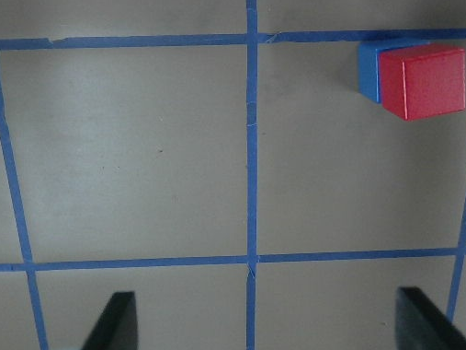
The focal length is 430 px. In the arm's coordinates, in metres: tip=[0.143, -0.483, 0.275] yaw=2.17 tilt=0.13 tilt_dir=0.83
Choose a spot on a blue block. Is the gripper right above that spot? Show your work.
Blue block: at (369, 50)
Going straight down, the gripper lands at: (234, 136)
Offset right in the picture ~ 0.120 m
Offset up in the picture ~ 0.082 m
Picture right, in the arm's axes = (cos(yaw), sin(yaw)) = (cos(2.17), sin(2.17)) = (-0.564, 0.826)
Picture up, in the arm's axes = (-sin(yaw), cos(yaw)) = (-0.826, -0.564)
Move = offset right * picture right + offset up * picture up = 0.120 * (-0.564, 0.826) + 0.082 * (-0.826, -0.564) = (-0.135, 0.053) m
New position = tip + move = (0.143, -0.483) + (-0.135, 0.053) = (0.008, -0.430) m
Distance to move = sqrt((-0.135)**2 + 0.053**2) = 0.145 m
Lined up (within 0.02 m)? 0.145 >= 0.02, so no
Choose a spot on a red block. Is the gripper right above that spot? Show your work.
Red block: at (423, 77)
Going straight down, the gripper lands at: (234, 136)
Offset right in the picture ~ 0.141 m
Offset up in the picture ~ 0.062 m
Picture right, in the arm's axes = (cos(yaw), sin(yaw)) = (cos(2.17), sin(2.17)) = (-0.564, 0.826)
Picture up, in the arm's axes = (-sin(yaw), cos(yaw)) = (-0.826, -0.564)
Move = offset right * picture right + offset up * picture up = 0.141 * (-0.564, 0.826) + 0.062 * (-0.826, -0.564) = (-0.131, 0.081) m
New position = tip + move = (0.143, -0.483) + (-0.131, 0.081) = (0.012, -0.402) m
Distance to move = sqrt((-0.131)**2 + 0.081**2) = 0.154 m
Lined up (within 0.02 m)? 0.154 >= 0.02, so no
